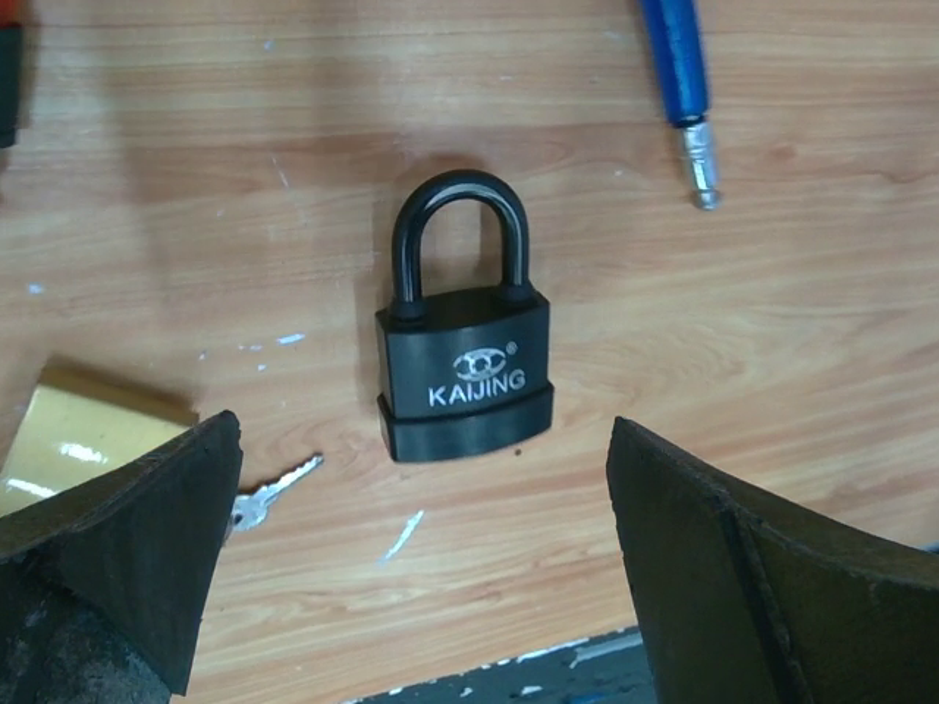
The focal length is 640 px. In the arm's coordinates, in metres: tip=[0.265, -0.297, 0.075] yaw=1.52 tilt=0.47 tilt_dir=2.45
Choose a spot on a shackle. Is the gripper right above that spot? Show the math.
Shackle: at (465, 184)
Where the gripper would land: (380, 348)
Offset right in the picture ≈ 0.027 m
Offset up in the picture ≈ 0.044 m
Picture right, in the arm's axes = (cos(yaw), sin(yaw)) = (cos(1.52), sin(1.52)) = (0.051, 0.999)
Picture up, in the arm's axes = (-sin(yaw), cos(yaw)) = (-0.999, 0.051)
Move = offset right × picture right + offset up × picture up = 0.027 × (0.051, 0.999) + 0.044 × (-0.999, 0.051) = (-0.043, 0.029) m
Goal = tip + move = (0.265, -0.297) + (-0.043, 0.029) = (0.222, -0.268) m
Length of the move = √((-0.043)² + 0.029²) = 0.052 m
Lined up (within 0.02 m)? 0.052 ≥ 0.02, so no
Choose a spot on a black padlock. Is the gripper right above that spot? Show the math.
Black padlock: at (465, 402)
Where the gripper would land: (380, 348)
Offset right in the picture ≈ 0.025 m
Offset up in the picture ≈ -0.020 m
Picture right, in the arm's axes = (cos(yaw), sin(yaw)) = (cos(1.52), sin(1.52)) = (0.051, 0.999)
Picture up, in the arm's axes = (-sin(yaw), cos(yaw)) = (-0.999, 0.051)
Move = offset right × picture right + offset up × picture up = 0.025 × (0.051, 0.999) + (-0.020) × (-0.999, 0.051) = (0.021, 0.024) m
Goal = tip + move = (0.265, -0.297) + (0.021, 0.024) = (0.286, -0.273) m
Length of the move = √(0.021² + 0.024²) = 0.032 m
Lined up (within 0.02 m)? 0.032 ≥ 0.02, so no
